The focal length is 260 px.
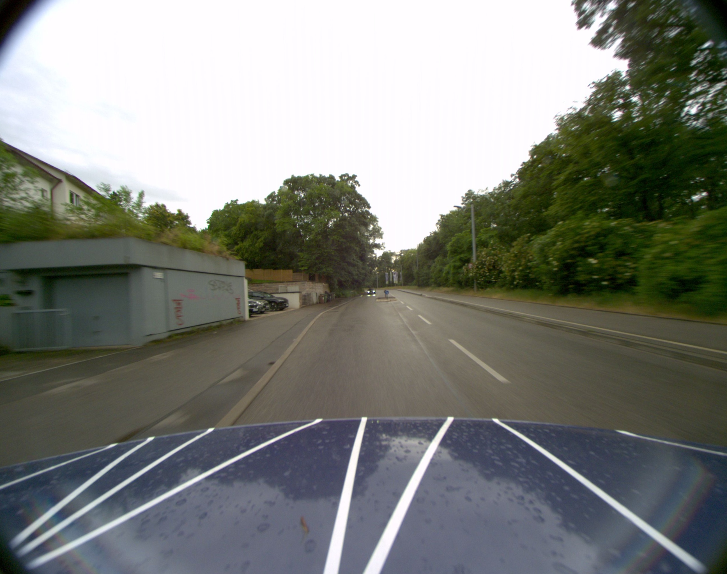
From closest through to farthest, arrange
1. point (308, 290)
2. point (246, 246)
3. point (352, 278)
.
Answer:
point (308, 290) → point (246, 246) → point (352, 278)

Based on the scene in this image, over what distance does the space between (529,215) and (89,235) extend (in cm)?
3197

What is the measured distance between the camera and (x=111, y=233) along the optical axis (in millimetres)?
7210

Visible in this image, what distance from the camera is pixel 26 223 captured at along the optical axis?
278 inches

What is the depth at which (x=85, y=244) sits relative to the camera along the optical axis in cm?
690

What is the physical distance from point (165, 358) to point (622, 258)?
16006 millimetres

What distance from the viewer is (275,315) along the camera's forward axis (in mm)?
16768

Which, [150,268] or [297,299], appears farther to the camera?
[297,299]

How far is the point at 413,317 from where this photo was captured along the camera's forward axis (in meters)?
11.4

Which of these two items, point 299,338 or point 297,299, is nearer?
point 299,338

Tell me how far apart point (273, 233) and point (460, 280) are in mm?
26781

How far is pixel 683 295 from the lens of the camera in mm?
7462

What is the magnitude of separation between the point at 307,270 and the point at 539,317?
31.1 meters

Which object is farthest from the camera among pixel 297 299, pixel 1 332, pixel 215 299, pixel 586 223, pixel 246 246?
pixel 246 246

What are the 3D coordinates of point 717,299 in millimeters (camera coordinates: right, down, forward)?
(8975, 237, 6494)

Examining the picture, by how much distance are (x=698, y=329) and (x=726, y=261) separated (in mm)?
2597

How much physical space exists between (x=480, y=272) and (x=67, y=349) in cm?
2522

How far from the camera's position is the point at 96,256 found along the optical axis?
6908 mm

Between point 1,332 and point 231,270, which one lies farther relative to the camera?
point 231,270

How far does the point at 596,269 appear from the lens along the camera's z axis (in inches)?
422

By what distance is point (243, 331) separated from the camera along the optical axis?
406 inches

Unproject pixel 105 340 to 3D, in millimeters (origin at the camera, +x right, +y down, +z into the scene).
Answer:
(-7631, 1505, 7508)

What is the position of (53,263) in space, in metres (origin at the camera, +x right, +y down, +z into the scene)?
(-8.44, -0.72, 6.92)
